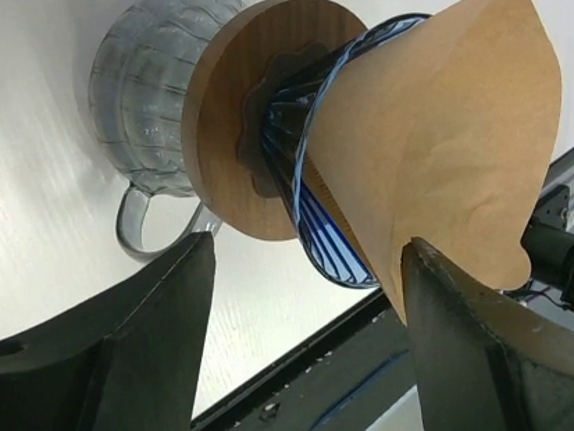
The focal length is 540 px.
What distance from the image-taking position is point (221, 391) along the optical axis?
0.396 m

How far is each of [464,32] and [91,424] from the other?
0.416 ft

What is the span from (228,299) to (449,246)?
0.206 meters

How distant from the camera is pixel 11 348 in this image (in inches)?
2.97

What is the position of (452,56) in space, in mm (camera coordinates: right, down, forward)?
(45, -43, 144)

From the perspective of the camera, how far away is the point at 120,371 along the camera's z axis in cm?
8.2

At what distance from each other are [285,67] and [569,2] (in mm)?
459

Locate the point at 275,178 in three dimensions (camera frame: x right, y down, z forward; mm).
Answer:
(-4, -13, 196)

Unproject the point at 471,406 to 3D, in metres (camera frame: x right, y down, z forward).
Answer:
(0.030, 0.031, 0.088)

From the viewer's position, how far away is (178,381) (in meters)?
0.117

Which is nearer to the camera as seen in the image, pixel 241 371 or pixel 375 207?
pixel 375 207

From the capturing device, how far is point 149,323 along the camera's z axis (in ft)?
0.312

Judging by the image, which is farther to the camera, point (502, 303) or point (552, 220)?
point (552, 220)

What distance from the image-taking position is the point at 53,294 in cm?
29.0

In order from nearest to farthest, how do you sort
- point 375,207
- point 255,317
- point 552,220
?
point 375,207
point 255,317
point 552,220

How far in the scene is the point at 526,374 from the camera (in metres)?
0.065

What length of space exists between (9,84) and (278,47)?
0.130 metres

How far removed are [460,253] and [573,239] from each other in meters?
0.421

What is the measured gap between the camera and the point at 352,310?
46.4cm

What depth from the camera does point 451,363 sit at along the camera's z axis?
100mm

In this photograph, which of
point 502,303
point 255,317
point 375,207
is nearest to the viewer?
point 502,303

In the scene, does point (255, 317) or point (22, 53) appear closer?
point (22, 53)

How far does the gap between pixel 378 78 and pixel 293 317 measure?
0.288m
